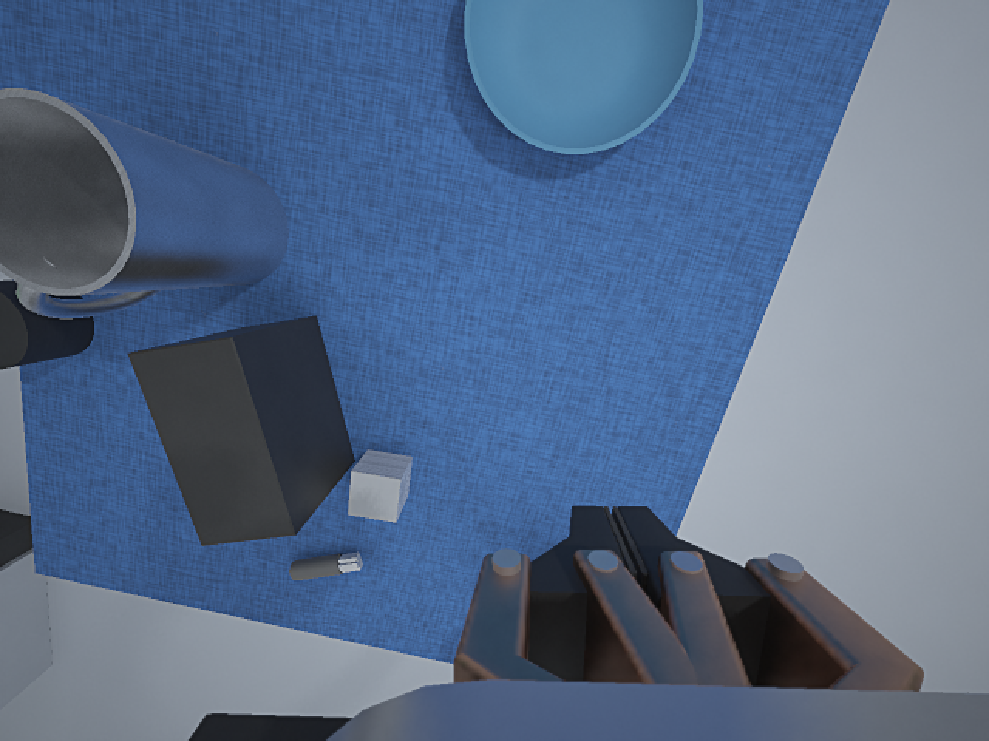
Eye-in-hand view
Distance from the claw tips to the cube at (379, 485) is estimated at 21.6 cm.
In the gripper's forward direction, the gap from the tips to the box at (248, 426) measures 11.3 cm.
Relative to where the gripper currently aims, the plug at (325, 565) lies 16.4 cm to the left and 16.3 cm down.
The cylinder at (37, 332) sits 35.9 cm from the gripper's fingertips.
